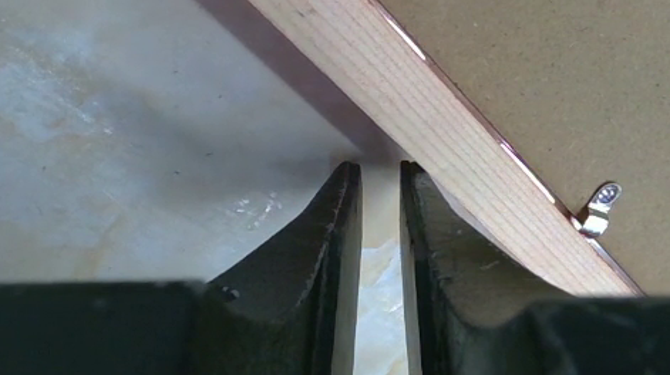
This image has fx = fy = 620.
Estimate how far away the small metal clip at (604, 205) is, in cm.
16.8
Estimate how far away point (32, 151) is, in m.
0.127
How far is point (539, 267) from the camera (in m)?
0.161
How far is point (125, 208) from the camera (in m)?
0.138
